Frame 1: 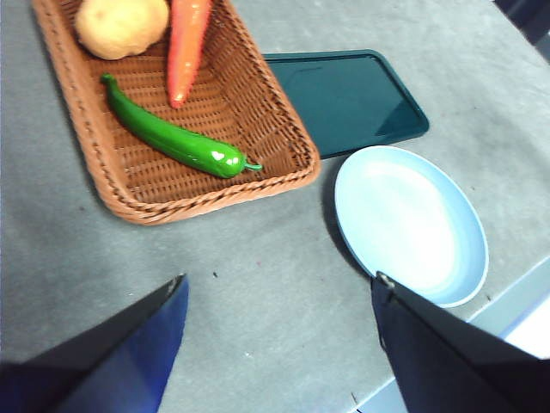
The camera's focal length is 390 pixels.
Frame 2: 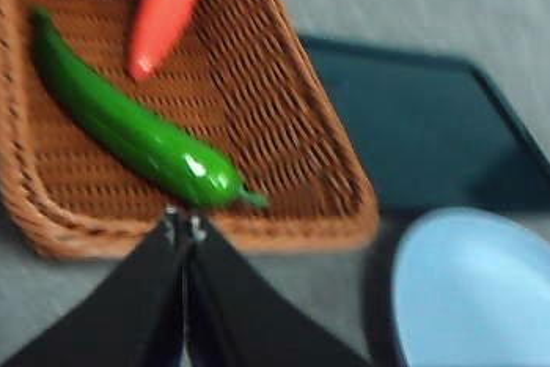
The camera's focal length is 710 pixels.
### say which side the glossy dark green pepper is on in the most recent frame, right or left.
Left

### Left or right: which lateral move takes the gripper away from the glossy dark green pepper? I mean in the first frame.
Right

